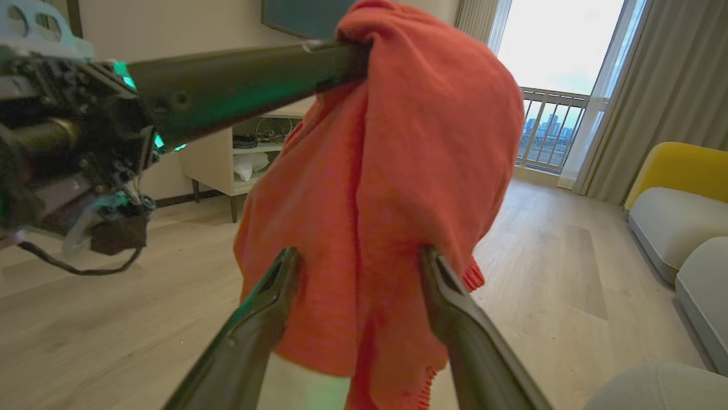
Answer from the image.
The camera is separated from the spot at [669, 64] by 2612 mm.
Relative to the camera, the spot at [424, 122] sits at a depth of 117 mm.
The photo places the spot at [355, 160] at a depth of 120 mm.
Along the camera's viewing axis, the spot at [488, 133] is 130 mm out.
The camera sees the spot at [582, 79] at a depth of 3143 mm.
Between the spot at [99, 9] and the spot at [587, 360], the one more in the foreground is the spot at [587, 360].
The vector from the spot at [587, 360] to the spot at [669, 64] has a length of 3201 mm.
